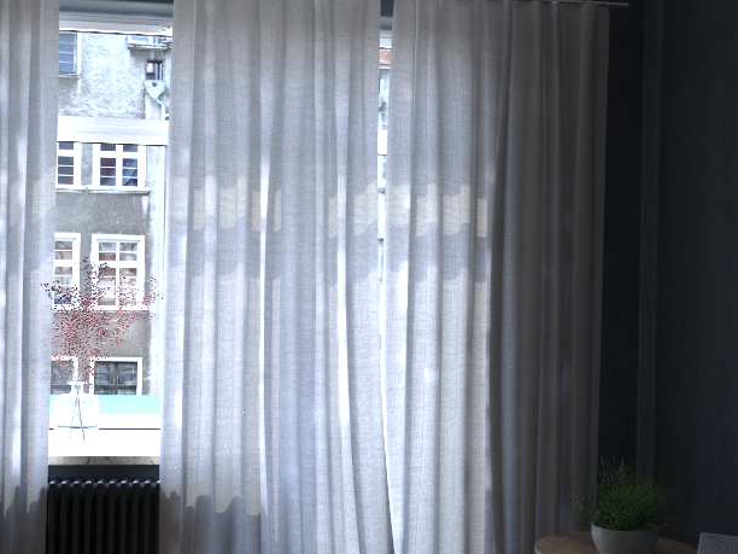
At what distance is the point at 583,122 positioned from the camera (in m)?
4.49

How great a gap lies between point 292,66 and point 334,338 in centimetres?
113

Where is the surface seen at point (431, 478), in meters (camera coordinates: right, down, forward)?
(0.26, 0.84, 4.45)

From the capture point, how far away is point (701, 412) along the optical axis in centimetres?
404

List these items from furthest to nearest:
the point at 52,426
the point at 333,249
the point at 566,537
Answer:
the point at 52,426 → the point at 333,249 → the point at 566,537

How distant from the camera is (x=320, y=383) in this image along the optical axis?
173 inches

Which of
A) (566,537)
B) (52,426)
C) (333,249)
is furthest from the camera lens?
(52,426)

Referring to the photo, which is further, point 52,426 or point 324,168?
point 52,426

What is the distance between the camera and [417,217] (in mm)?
4411

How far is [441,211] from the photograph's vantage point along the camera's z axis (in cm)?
443

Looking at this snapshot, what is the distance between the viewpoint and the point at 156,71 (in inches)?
187

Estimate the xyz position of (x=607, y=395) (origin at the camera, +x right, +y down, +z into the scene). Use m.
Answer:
(1.06, 0.53, 4.71)

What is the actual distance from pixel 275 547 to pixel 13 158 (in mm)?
1849

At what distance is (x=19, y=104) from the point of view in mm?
4317

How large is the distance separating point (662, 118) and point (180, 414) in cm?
237

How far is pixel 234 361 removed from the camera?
4375 mm

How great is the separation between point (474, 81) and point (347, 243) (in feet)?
2.85

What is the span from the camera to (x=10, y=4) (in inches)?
168

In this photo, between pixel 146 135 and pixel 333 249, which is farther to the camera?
pixel 146 135

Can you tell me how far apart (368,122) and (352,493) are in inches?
60.2

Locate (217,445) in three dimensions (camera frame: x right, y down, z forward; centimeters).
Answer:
(-61, 68, 432)

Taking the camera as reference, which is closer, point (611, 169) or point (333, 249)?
point (333, 249)

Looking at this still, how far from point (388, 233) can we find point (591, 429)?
1.20m
